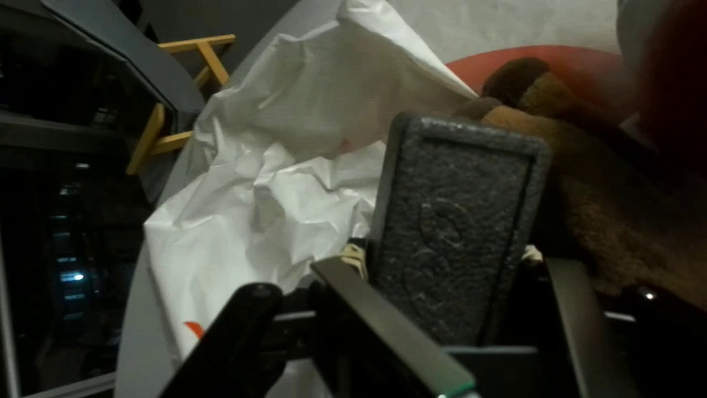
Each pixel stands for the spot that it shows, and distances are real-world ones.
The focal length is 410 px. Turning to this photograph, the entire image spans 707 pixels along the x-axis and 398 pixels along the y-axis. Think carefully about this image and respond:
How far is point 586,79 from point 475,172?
0.094 metres

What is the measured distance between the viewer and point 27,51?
2.791 meters

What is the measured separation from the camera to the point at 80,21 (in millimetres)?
1223

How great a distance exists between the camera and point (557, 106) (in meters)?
0.175

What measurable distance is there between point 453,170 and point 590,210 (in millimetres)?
70

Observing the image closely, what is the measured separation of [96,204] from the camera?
241.2cm

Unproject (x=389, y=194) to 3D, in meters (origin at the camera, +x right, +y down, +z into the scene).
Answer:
(0.011, -0.002, 0.129)

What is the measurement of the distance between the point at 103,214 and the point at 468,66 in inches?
106.07

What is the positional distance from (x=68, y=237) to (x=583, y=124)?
2687 mm

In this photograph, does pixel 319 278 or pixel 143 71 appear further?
pixel 143 71

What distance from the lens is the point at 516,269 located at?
0.457 ft

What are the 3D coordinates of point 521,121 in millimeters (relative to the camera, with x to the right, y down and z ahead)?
(70, -33, 171)

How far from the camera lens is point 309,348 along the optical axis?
11.6 centimetres

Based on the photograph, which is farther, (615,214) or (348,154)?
(348,154)

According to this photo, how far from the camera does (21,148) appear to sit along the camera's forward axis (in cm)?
222.0

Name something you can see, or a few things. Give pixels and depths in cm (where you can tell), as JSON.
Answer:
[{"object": "white bag", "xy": [232, 220]}, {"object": "brown plush toy", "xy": [613, 220], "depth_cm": 15.7}, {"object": "desk", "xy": [143, 331], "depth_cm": 45.4}, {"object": "dark grey block", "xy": [463, 209], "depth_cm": 13.0}]

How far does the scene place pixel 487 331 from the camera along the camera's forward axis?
13.4 centimetres

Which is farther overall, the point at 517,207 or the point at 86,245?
the point at 86,245
